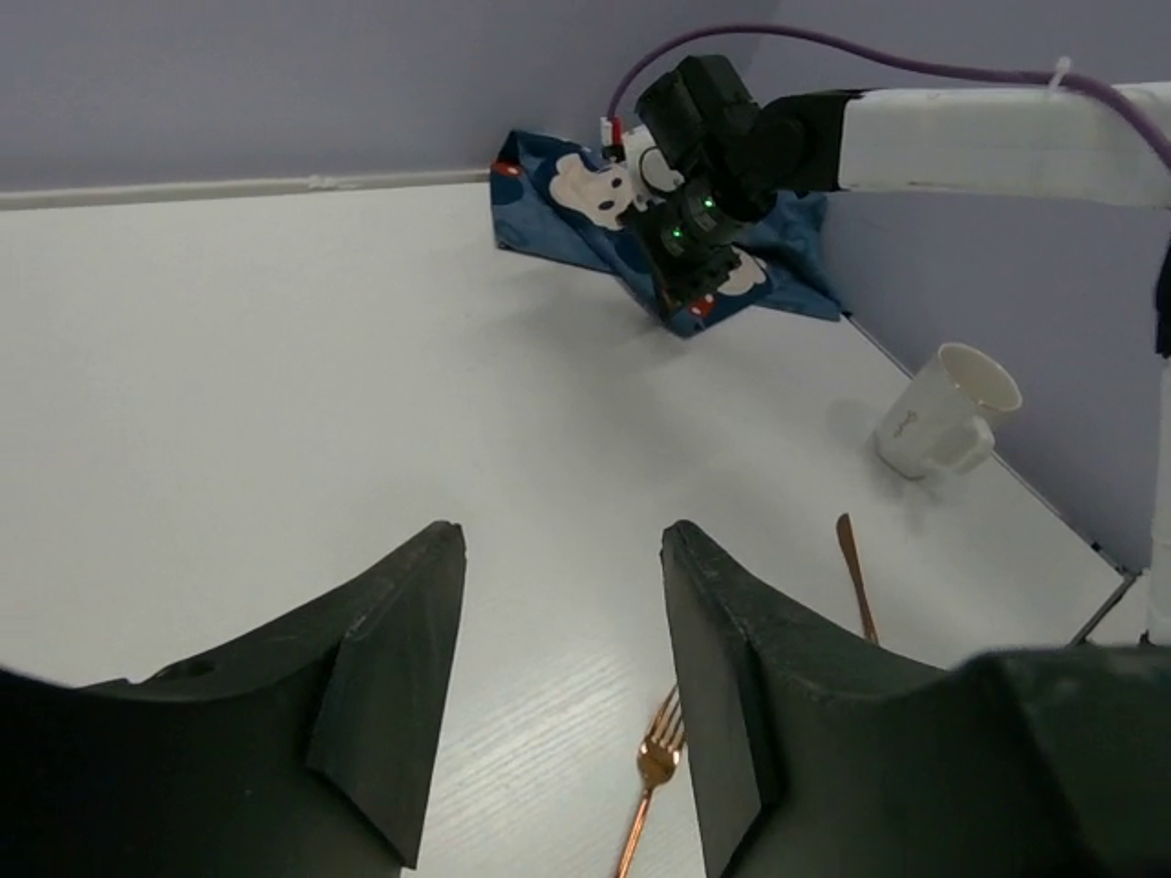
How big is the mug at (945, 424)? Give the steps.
Physical span ≈ 12.8 cm
Endpoints: (906, 476), (994, 361)
Apparent span = √((994 - 906)² + (476 - 361)²) = 145 px
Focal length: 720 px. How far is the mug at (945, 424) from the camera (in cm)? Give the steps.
Depth = focal length · physical span / apparent span = 720 · 12.8 / 145 = 63.6 cm
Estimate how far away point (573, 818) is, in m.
0.386
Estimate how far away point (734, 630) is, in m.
0.086
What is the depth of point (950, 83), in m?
0.745
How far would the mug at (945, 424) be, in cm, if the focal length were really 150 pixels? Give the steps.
Depth = focal length · physical span / apparent span = 150 · 12.8 / 145 = 13.2 cm
